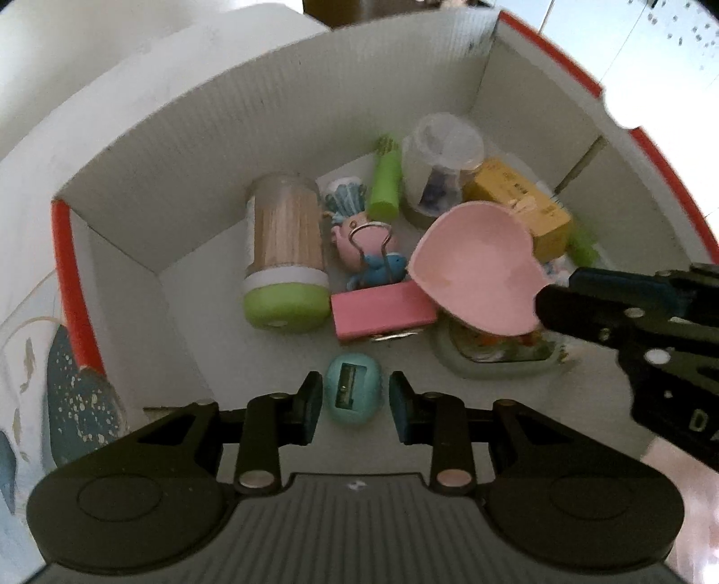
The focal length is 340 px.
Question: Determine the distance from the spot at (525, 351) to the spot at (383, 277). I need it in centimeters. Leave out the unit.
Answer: 9.8

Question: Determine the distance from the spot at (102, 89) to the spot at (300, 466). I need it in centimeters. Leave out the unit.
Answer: 54.4

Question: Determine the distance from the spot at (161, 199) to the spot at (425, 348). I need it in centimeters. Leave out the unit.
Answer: 18.7

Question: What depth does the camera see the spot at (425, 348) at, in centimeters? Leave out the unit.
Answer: 20.5

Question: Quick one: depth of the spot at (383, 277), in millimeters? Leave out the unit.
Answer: 183

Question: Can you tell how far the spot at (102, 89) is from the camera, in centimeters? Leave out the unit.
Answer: 31.3

